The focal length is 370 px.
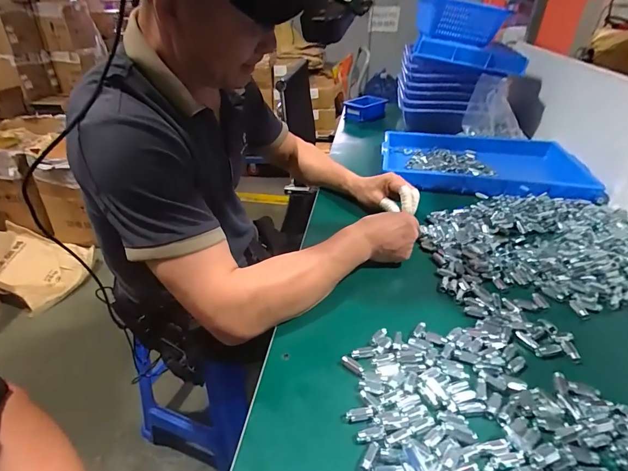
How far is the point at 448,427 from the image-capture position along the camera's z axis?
1.236 ft

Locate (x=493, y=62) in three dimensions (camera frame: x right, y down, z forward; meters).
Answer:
(0.470, -0.457, 1.031)

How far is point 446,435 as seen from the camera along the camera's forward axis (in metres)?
0.370

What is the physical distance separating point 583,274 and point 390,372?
1.127ft

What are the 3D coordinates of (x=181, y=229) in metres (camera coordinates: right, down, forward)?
(-0.161, -0.007, 0.429)

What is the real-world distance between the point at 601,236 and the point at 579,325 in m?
0.232

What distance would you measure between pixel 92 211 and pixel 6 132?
1.857 metres

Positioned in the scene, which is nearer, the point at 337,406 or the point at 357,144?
the point at 337,406

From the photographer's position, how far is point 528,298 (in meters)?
0.552

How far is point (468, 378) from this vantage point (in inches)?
16.93

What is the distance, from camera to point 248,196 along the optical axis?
2342 millimetres

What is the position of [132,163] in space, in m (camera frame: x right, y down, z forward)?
(-0.211, -0.084, 0.407)

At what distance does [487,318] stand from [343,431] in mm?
254

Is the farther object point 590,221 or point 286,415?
point 590,221

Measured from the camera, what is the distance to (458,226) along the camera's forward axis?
671 millimetres

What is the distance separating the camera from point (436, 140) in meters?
1.051

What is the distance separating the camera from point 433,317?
0.526m

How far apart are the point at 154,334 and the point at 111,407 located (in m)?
0.880

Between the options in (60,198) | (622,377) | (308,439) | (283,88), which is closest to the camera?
(308,439)

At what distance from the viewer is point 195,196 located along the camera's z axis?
1.488ft

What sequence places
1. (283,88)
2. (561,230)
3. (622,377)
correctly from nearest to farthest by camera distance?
(622,377) < (561,230) < (283,88)

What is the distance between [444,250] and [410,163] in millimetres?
354

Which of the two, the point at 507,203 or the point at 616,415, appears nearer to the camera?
the point at 616,415
